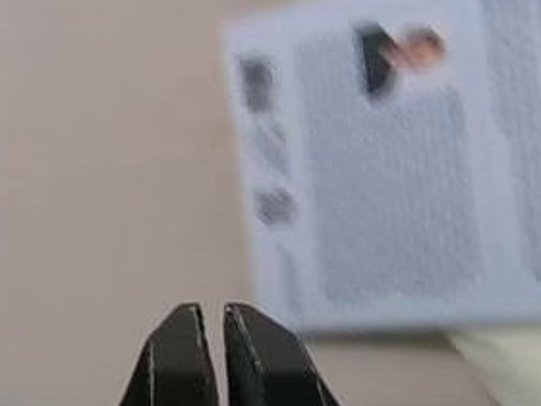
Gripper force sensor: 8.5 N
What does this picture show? A blurry view from above of a black gripper near a white printed page with columns of text and a small photo of a person, lying on a beige surface.
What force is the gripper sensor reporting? 8.5 N
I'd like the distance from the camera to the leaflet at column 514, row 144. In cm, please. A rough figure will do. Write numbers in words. thirty-two centimetres
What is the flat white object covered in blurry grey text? A printed sheet of paper
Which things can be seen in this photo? A printed sheet of paper, a pale item at the lower right edge, a beige surface and the black gripper fingers.
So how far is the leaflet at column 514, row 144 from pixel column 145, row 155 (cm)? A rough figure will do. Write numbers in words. eighteen centimetres
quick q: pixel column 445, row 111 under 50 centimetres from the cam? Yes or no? yes
